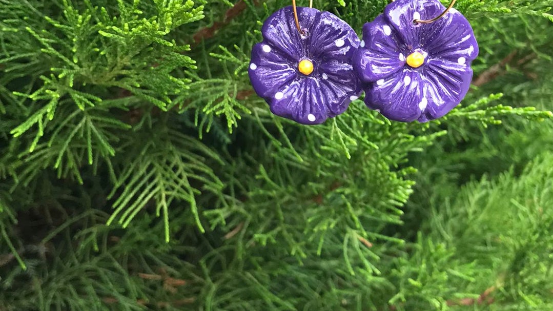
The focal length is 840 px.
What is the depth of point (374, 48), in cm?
26.1
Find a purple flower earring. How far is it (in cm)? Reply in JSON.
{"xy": [416, 55], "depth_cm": 26.2}
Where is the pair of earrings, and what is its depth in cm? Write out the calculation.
Location: (370, 65)
Edge pixels: (250, 67), (477, 49)
Size in pixels = sqrt((477 - 250)^2 + (67 - 49)^2) = 228 px
Physical size ≈ 7.3 cm
Distance from the camera = focal length * physical size / size in pixels = 840 * 7.3 / 228 = 26.9 cm
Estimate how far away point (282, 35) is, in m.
0.271
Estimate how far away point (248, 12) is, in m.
0.329
